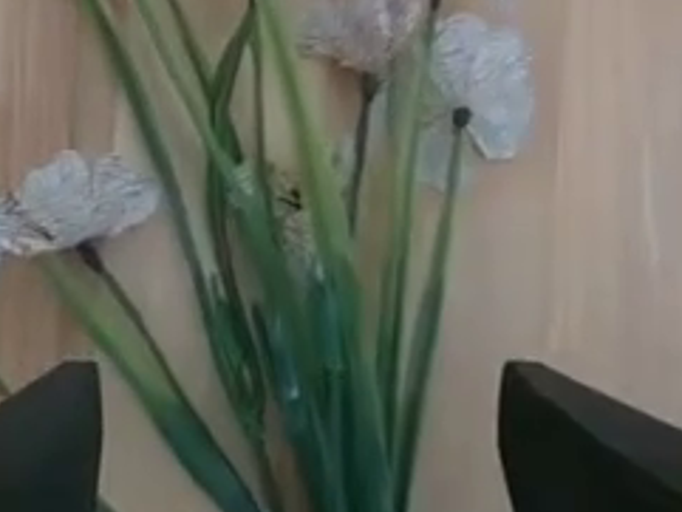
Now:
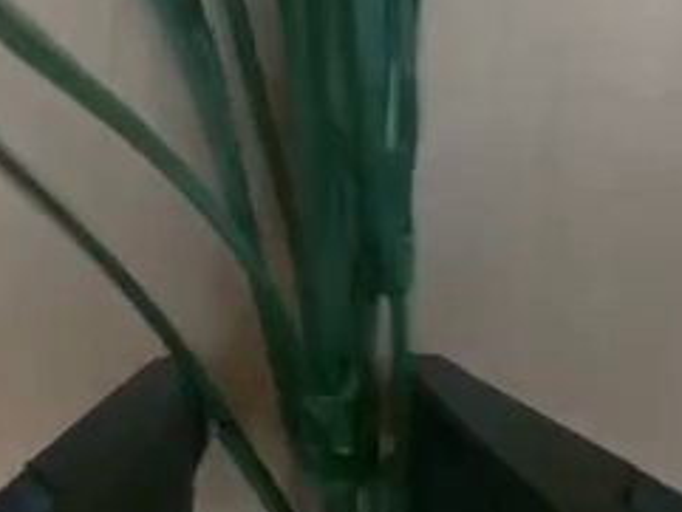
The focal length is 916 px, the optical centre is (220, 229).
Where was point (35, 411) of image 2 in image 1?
out of view
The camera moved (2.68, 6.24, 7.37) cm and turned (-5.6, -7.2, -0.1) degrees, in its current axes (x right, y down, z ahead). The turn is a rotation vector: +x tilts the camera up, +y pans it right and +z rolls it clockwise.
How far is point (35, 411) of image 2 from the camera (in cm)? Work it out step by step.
Same point in image 1: out of view, so can't triangulate
Depth by eye ≈ 10.4 cm
